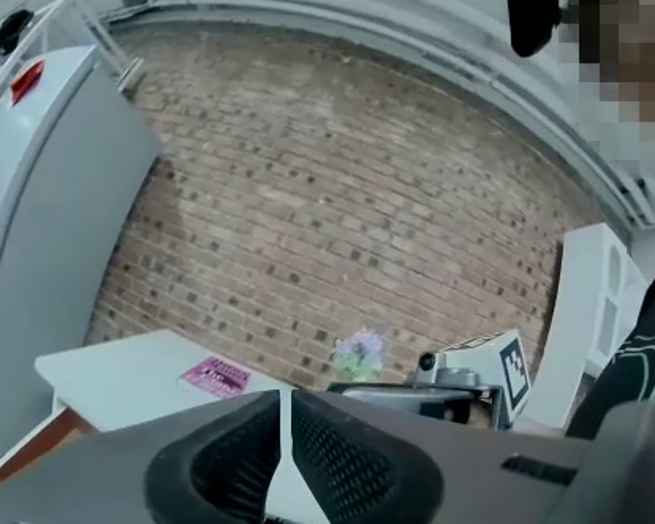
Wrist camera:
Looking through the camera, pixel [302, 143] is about 1.079 m away.
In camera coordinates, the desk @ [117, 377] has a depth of 0.407 m.
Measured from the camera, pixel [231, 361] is 0.897 m away.
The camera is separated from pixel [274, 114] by 1.083 m.
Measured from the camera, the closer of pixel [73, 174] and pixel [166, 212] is pixel [73, 174].
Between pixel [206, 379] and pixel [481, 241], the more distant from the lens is pixel [481, 241].
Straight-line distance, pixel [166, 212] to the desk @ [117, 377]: 0.789 m.
